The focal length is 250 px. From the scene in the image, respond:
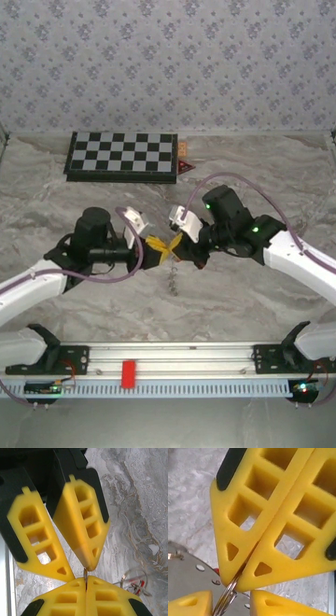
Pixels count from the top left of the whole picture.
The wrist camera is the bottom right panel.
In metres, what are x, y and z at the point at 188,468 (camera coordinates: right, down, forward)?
(-0.101, -0.101, 0.386)

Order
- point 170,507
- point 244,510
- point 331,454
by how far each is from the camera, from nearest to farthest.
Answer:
point 331,454, point 244,510, point 170,507

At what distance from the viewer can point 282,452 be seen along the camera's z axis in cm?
8.7

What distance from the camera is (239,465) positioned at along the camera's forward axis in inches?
3.31

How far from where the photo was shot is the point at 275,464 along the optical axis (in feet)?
0.302

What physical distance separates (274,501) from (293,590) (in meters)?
0.276

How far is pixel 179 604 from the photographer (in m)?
0.078

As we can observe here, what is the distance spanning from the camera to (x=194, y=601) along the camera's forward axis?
8.2 centimetres

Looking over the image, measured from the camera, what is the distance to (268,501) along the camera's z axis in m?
0.083

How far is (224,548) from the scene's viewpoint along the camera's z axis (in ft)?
0.295

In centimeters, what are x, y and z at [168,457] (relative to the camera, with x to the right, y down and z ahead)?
(-13.3, -12.0, 38.1)

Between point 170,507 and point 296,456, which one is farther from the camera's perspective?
point 170,507

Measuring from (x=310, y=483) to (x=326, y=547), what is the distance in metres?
0.020

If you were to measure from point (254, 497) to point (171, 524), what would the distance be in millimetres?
251

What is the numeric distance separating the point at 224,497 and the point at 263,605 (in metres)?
0.038

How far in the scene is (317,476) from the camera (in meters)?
0.079

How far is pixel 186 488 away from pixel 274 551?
30.1 centimetres

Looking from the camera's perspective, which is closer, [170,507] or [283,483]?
[283,483]

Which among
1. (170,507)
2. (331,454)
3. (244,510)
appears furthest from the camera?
(170,507)

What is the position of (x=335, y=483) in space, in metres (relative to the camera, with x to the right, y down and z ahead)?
(0.028, -0.016, 0.084)

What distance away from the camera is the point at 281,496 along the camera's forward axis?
0.267 feet

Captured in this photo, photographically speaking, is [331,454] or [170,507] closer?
[331,454]
